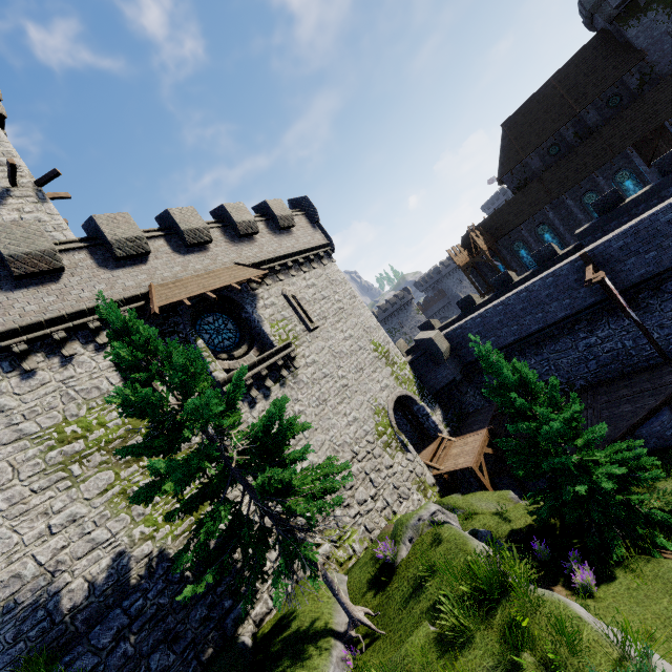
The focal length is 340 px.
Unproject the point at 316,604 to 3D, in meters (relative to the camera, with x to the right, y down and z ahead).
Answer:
(-0.55, 7.65, 9.58)

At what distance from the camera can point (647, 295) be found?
664 inches

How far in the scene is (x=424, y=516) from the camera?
10836 mm

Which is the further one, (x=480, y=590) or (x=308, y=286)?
(x=308, y=286)

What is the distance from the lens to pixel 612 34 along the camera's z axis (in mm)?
33906

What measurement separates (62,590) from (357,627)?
7618 millimetres

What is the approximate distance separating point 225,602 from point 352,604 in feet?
12.3

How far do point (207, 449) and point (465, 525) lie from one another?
11416 millimetres

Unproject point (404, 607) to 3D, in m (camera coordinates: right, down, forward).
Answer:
(1.77, 6.97, 8.62)

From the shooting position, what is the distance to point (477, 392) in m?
23.6

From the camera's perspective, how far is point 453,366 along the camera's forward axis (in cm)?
2228

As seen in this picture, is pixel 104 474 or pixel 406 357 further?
pixel 406 357

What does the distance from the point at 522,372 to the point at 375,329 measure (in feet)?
35.3

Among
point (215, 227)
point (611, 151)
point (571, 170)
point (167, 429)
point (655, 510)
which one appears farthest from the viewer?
point (571, 170)

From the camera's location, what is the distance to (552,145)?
125 ft

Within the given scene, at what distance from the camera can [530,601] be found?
6.56 meters

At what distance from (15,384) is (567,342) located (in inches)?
976

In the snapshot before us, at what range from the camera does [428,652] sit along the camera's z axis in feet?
22.6

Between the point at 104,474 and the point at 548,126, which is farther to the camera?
the point at 548,126

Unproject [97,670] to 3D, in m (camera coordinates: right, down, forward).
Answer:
(-5.46, 7.64, 7.68)

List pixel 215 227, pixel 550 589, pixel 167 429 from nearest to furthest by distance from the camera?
pixel 167 429, pixel 550 589, pixel 215 227

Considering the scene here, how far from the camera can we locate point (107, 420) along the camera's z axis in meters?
10.6

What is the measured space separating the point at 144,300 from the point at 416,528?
1252cm
